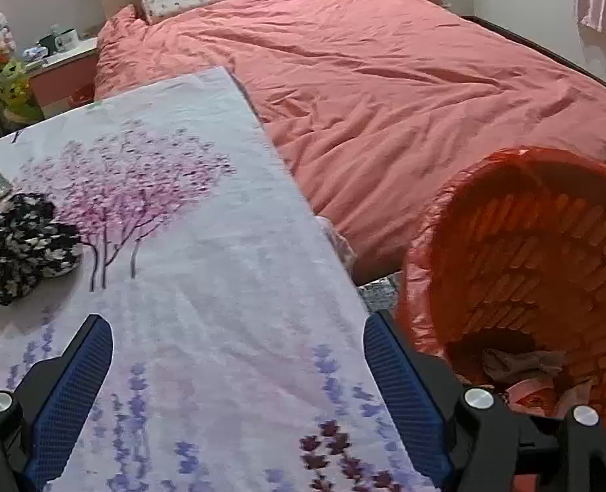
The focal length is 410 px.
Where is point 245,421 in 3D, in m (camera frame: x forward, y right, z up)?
(0.165, -0.023, -0.077)

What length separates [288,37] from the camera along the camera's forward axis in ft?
4.103

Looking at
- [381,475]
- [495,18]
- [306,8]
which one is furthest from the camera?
[495,18]

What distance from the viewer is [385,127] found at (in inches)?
31.00

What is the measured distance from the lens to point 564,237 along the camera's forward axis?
31.7cm

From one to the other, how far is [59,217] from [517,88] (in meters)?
1.029

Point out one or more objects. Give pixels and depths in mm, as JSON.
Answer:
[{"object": "red cover", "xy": [406, 80], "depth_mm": 955}]

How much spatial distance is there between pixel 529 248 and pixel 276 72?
2.872ft

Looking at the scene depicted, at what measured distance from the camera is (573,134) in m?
0.725

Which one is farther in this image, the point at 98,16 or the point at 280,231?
the point at 98,16

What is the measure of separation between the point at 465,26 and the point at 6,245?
1.528m

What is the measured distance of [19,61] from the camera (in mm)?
1601

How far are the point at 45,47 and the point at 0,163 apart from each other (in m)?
1.773

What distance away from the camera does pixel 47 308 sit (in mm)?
212

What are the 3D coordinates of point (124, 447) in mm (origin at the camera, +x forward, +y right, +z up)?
(156, -77, -94)

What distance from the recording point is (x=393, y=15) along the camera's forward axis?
1.346m

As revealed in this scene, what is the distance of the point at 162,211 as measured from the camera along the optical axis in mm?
266

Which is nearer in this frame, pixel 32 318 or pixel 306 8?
pixel 32 318
